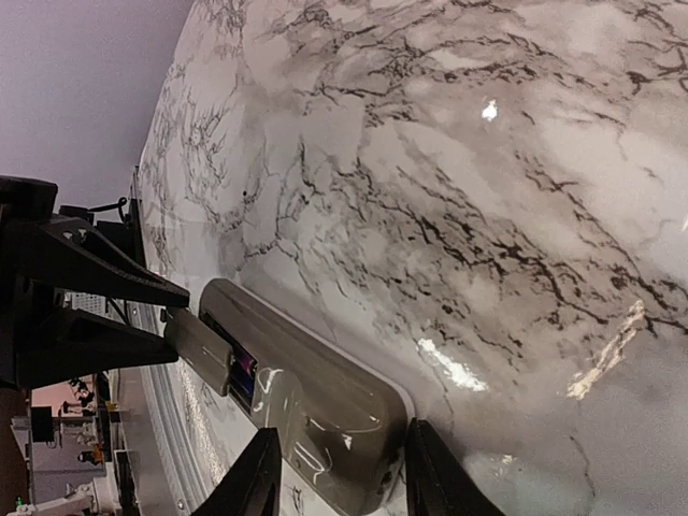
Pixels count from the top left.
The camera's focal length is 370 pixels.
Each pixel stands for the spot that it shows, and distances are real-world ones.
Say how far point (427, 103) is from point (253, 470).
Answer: 108 mm.
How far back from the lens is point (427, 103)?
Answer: 104 mm.
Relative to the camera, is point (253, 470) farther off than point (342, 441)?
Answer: No.
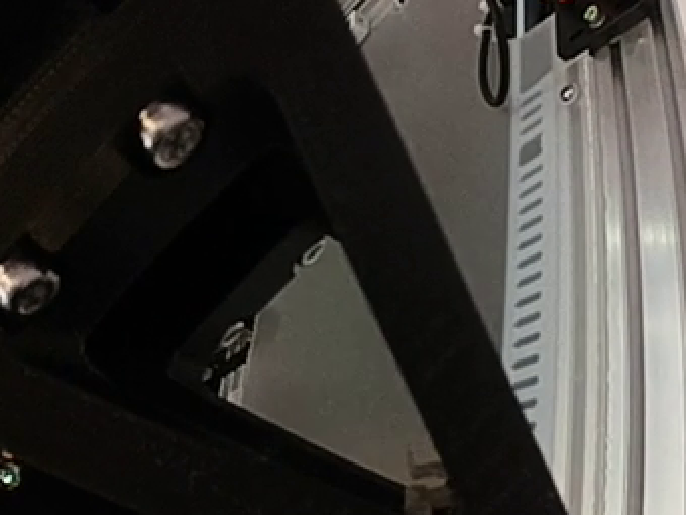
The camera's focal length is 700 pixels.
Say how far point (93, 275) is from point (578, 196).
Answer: 298 mm.
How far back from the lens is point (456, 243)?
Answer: 414 mm.
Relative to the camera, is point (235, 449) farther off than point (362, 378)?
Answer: No.
